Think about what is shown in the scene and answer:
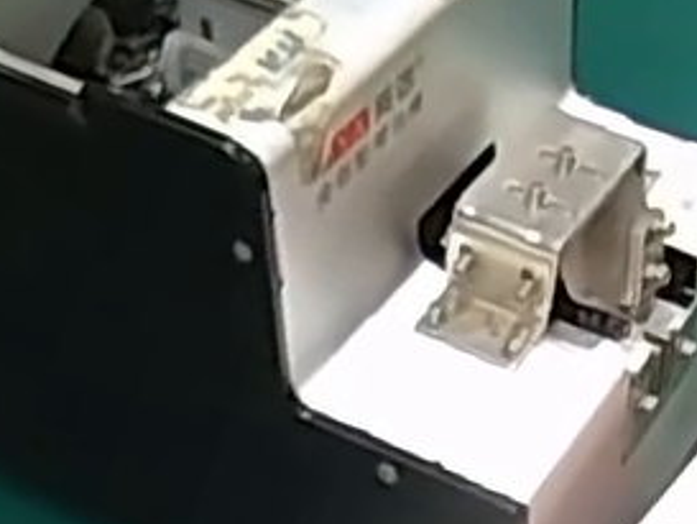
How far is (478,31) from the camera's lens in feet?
1.290

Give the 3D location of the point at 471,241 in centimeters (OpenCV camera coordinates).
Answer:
(2.6, -0.4, 35.1)

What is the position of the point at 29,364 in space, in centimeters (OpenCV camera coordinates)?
(-7.6, 2.5, 41.5)

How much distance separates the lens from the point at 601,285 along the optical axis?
367 mm

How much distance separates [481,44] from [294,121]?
9.9cm

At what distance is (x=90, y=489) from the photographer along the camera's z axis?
429 millimetres

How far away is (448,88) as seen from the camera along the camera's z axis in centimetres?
39.2

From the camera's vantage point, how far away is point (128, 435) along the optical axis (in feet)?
1.385

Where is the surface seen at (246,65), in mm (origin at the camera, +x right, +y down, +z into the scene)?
(-19, -37, 314)

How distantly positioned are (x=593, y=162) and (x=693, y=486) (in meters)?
0.074

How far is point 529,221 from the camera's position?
0.344m

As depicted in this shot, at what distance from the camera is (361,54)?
12.71 inches

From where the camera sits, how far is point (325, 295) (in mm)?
353

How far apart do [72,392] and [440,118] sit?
0.373ft

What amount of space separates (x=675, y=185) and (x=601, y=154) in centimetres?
3.2

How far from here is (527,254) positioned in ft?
1.127
